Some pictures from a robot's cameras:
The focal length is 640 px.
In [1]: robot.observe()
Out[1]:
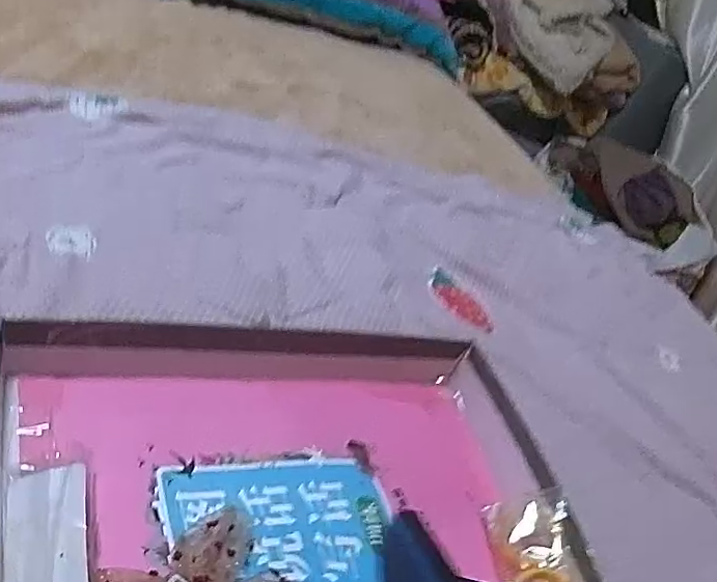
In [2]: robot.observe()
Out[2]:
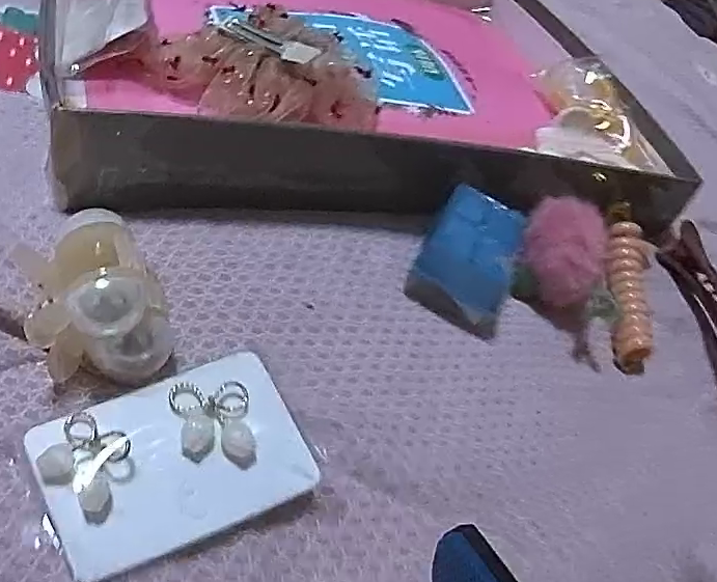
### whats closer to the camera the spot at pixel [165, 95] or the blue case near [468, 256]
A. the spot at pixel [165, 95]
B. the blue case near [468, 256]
B. the blue case near [468, 256]

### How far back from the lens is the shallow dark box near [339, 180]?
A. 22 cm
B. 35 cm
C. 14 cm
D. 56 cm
A. 22 cm

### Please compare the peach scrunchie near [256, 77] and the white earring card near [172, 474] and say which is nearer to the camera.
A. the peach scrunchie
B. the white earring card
B. the white earring card

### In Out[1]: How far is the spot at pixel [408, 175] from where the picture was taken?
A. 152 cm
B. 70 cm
B. 70 cm

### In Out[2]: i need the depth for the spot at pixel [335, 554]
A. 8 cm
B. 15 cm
B. 15 cm

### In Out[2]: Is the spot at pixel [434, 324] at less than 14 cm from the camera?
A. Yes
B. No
B. No

